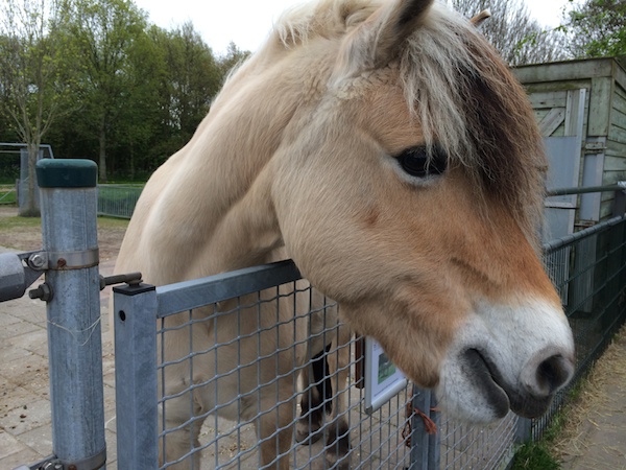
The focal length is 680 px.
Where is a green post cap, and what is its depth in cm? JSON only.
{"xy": [67, 173], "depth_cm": 87.9}
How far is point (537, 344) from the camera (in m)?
1.026
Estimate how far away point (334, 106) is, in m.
1.194
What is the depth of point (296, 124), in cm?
123.3
